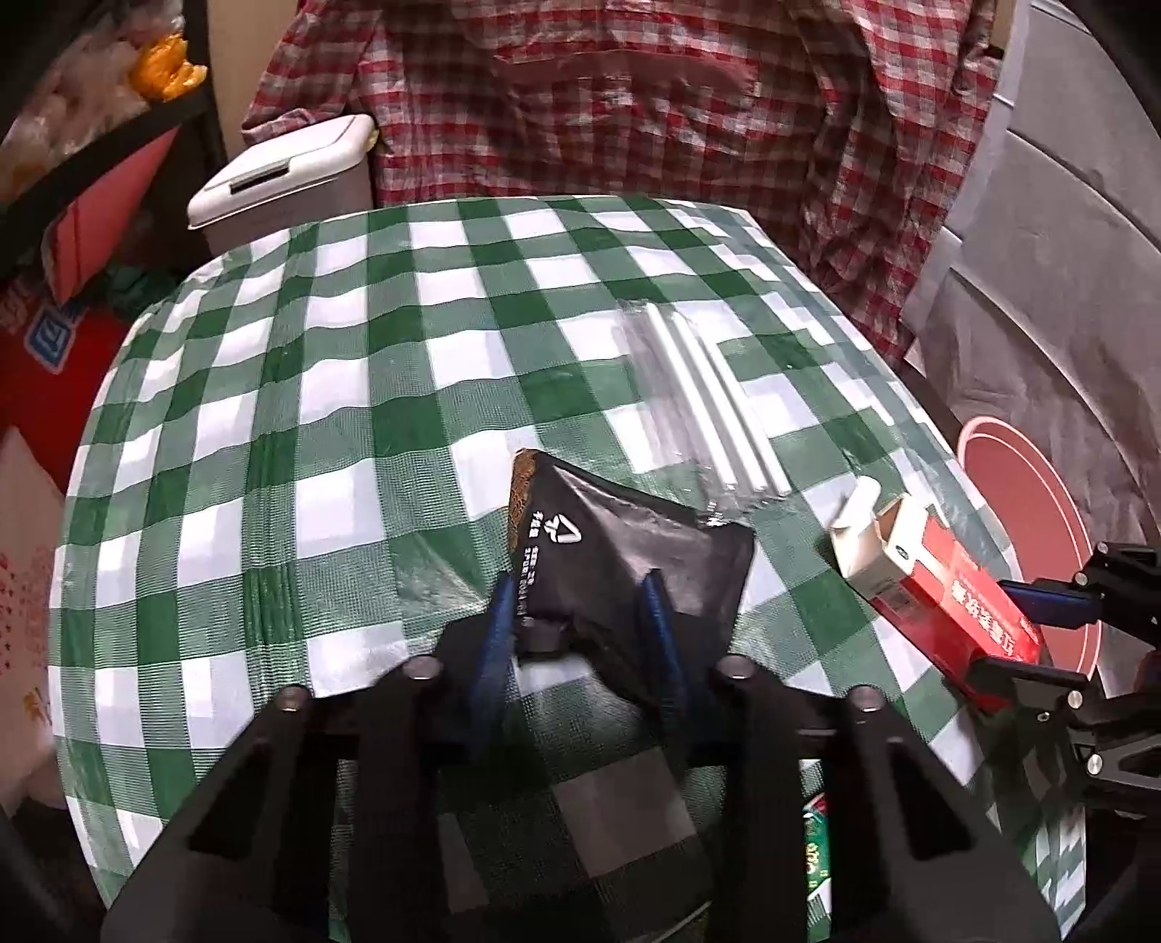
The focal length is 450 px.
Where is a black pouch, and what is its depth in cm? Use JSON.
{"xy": [586, 538], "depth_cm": 12.1}
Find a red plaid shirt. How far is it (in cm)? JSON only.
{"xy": [691, 96], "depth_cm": 36.5}
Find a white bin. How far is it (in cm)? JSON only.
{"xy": [308, 175], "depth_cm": 27.6}
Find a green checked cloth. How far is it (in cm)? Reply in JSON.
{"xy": [288, 492], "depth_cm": 13.3}
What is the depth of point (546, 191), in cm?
54.1
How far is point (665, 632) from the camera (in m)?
0.091
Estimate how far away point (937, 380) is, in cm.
38.3
